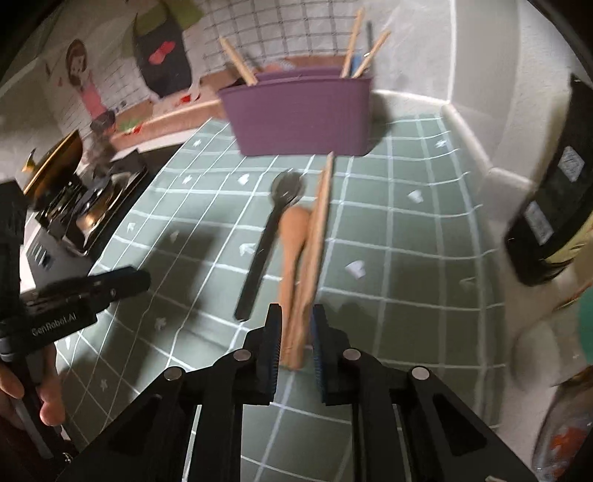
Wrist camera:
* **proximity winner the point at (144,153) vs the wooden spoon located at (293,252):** The wooden spoon located at (293,252).
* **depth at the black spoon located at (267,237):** 21 centimetres.
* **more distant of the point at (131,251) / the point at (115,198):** The point at (115,198).
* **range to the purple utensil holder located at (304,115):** 23 centimetres.
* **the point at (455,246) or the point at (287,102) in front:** The point at (455,246).
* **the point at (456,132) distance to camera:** 21 centimetres.
